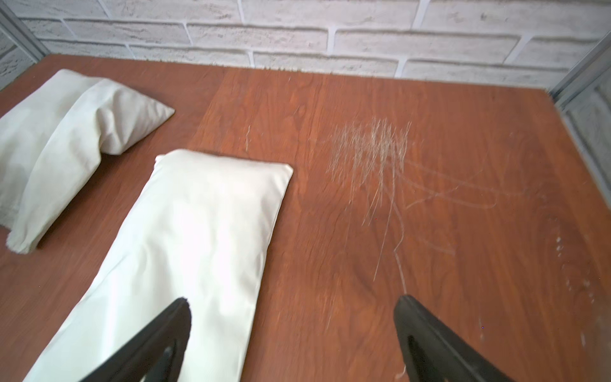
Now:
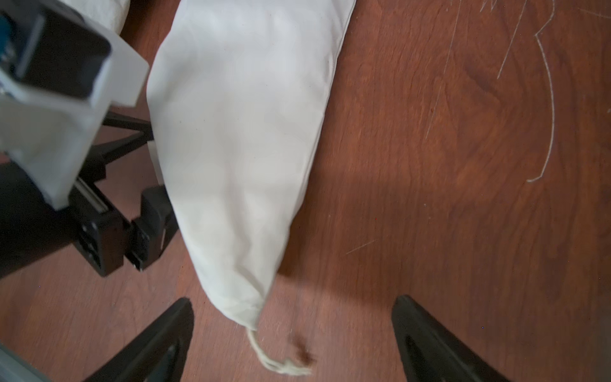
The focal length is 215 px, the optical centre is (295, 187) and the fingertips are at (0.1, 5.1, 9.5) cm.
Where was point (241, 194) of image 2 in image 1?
out of view
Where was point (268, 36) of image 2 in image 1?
[211, 245]
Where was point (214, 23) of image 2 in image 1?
[166, 239]
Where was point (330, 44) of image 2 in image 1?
[261, 244]
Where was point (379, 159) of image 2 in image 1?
[292, 344]
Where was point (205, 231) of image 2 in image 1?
out of view
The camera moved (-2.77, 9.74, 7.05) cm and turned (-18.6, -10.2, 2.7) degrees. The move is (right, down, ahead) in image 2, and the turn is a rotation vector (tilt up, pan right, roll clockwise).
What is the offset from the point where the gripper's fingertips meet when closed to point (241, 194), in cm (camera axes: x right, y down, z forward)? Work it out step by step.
Match in image 1: out of view, so can't triangulate
Depth ≈ 16.1 cm
Right of the camera = (x - centre x) × depth / focal length = (241 - 295) × 16.1 / 215 = -4.0 cm
Down from the camera = (y - centre y) × depth / focal length = (194 - 187) × 16.1 / 215 = 0.5 cm
Offset = (right, down, depth) - fingertips = (-4.0, 0.5, 16.1) - (0.1, 5.1, 9.5) = (-4.1, -4.6, 6.6) cm
Between the fingers? no
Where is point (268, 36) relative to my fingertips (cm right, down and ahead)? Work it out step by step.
Match in image 1: (211, 245)
Lens distortion: small, but non-square pixels can throw off triangulation
Depth ≈ 18.3 cm
Right of the camera ≈ -2.3 cm
Down from the camera ≈ -12.0 cm
Offset = (right, down, depth) - fingertips = (-2.3, -12.0, 18.3) - (0.1, 5.1, 9.5) = (-2.4, -17.1, 8.8) cm
Between the fingers? no
